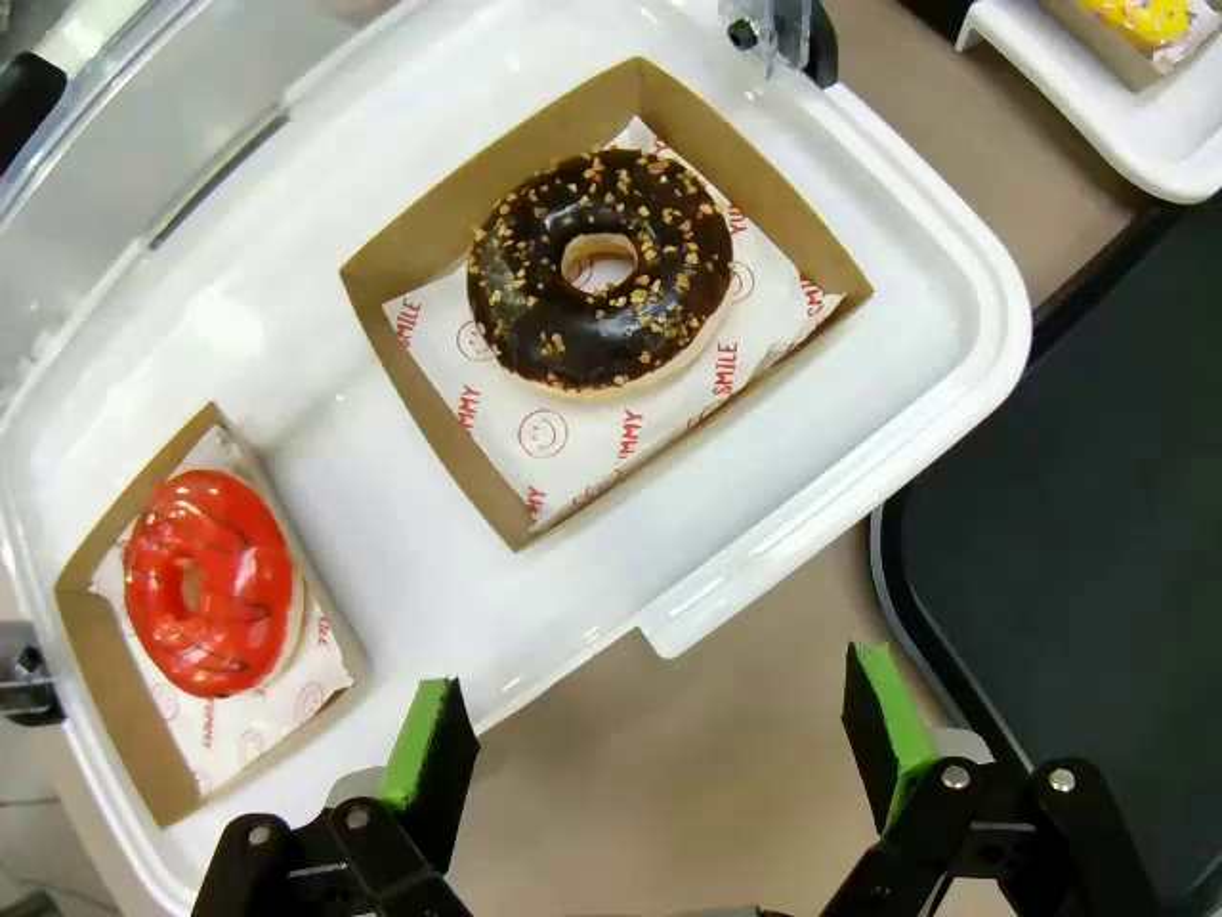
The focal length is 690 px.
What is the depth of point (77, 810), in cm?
28.3
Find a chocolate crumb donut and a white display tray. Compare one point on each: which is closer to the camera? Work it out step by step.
Chocolate crumb donut: pixel (638, 205), depth ≈ 21.7 cm
White display tray: pixel (231, 316), depth ≈ 28.4 cm
Comparison: 21.7 < 28.4
Closer to the camera: chocolate crumb donut
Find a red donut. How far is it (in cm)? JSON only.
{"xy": [210, 574], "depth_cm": 22.9}
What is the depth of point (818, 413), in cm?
23.0
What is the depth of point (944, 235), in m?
0.216
